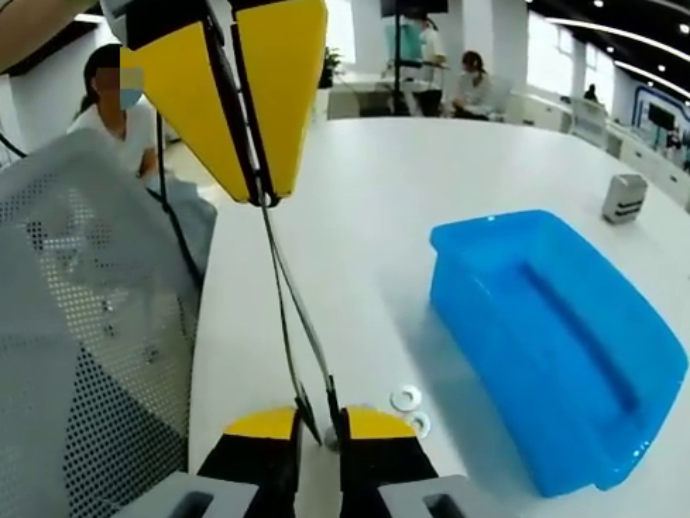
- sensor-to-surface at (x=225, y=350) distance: 16.3 cm
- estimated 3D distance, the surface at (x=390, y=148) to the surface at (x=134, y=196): 38.7 cm
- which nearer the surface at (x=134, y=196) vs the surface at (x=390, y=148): the surface at (x=134, y=196)
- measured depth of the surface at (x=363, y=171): 37.8 cm
